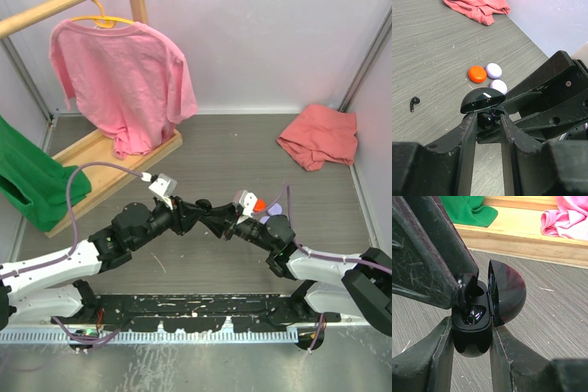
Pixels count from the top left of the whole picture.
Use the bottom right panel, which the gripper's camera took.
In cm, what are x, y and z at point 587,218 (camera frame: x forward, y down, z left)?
(54.0, -16.9, -21.8)

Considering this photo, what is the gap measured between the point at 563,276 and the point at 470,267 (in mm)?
349

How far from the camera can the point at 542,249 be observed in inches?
18.22

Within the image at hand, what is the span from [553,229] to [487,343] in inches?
18.70

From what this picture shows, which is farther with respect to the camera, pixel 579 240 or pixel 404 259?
pixel 579 240

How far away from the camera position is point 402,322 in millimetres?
372

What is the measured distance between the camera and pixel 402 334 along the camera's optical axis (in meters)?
0.355

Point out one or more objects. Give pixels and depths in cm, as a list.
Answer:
- domed lid (506, 293): 11.3 cm
- black earbud (477, 311): 12.1 cm
- black charging case (472, 331): 11.1 cm

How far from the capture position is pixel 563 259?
46.4 centimetres

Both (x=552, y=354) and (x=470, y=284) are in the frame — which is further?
(x=552, y=354)

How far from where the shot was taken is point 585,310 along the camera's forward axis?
0.385 metres

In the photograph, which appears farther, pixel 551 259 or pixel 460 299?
pixel 551 259

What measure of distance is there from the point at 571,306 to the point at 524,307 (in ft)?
0.256

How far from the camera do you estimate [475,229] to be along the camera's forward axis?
48.3 centimetres

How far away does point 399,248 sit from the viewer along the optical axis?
0.106 metres

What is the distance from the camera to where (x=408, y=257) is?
108 millimetres

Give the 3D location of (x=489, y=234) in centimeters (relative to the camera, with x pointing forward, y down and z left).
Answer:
(47.8, -12.0, 0.2)

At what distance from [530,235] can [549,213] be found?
102 millimetres
